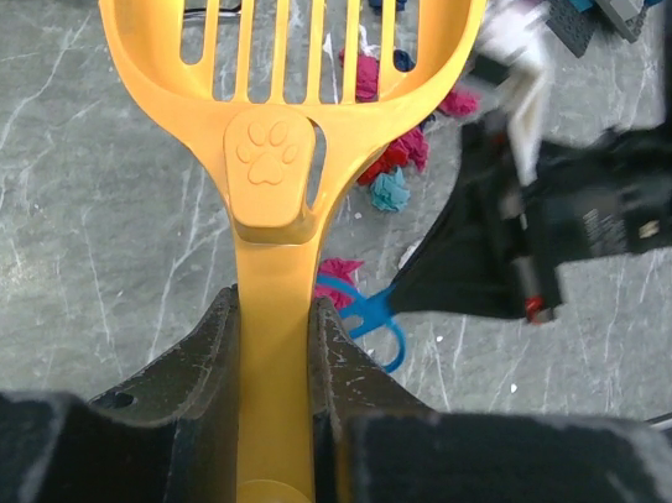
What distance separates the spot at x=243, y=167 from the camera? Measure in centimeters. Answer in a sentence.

In this image, the depth of the spot at x=243, y=167 is roughly 11.2 cm.

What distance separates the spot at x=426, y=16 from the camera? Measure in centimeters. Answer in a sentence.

In this image, the depth of the spot at x=426, y=16 is roughly 14.2 cm.

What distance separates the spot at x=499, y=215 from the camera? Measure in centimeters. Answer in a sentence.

In this image, the depth of the spot at x=499, y=215 is roughly 26.2 cm.

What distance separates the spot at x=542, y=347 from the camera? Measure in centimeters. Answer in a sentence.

In this image, the depth of the spot at x=542, y=347 is roughly 58.6 cm.

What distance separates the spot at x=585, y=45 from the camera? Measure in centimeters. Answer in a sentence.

In this image, the depth of the spot at x=585, y=45 is roughly 68.7 cm.

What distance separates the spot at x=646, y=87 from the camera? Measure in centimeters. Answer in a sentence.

In this image, the depth of the spot at x=646, y=87 is roughly 75.5 cm.

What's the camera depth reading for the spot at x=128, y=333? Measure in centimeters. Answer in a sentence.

The depth at the spot at x=128, y=333 is 38.1 cm.

